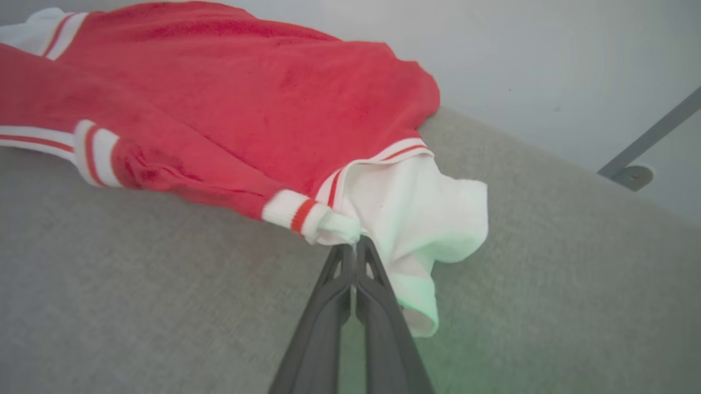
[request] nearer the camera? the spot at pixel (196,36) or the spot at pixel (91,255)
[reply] spot at pixel (91,255)
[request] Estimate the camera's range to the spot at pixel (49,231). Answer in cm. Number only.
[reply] 15.5
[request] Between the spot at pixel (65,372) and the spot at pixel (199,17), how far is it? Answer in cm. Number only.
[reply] 27.5
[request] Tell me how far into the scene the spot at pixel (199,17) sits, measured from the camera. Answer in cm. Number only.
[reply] 23.9
